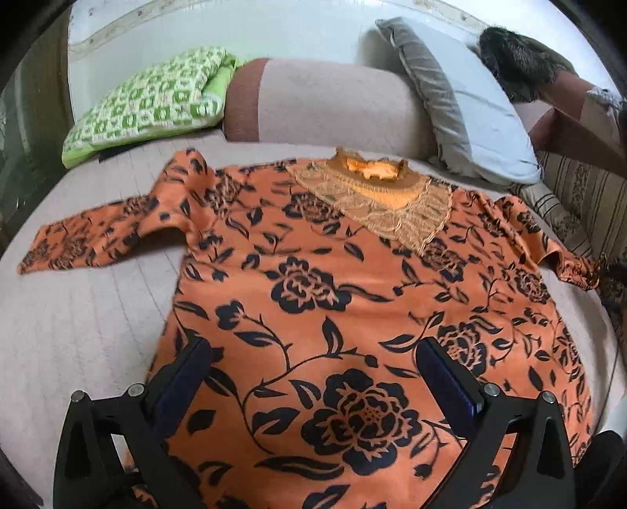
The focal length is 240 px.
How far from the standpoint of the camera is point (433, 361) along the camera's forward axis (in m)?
0.091

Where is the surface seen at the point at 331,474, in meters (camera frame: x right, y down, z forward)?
(0.011, 0.124, 0.106)

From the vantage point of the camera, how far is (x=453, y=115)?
1.216 ft

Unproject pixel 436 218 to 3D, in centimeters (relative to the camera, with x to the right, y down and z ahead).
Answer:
(18.3, -7.5, 31.9)

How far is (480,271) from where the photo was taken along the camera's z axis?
0.253 m

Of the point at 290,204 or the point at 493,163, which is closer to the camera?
the point at 290,204

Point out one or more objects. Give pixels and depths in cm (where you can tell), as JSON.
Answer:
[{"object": "grey pillow", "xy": [463, 105], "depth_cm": 35.7}, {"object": "quilted pink bed cover", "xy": [78, 333]}, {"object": "green checked pillow", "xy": [144, 105], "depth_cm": 36.0}, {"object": "pink bolster", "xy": [333, 105], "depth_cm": 46.5}]

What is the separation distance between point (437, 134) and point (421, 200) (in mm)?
244

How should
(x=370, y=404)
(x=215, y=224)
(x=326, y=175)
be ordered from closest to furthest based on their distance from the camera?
1. (x=370, y=404)
2. (x=215, y=224)
3. (x=326, y=175)

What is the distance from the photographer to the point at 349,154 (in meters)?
0.390

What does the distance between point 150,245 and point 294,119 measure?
426 mm

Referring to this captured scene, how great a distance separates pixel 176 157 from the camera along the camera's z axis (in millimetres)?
267

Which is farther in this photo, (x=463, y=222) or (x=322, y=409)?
(x=463, y=222)

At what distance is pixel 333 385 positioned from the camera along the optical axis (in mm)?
148

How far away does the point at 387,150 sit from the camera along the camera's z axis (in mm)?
517

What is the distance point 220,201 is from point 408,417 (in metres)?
0.303

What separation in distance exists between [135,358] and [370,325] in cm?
19.7

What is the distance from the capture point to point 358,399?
5.55 inches
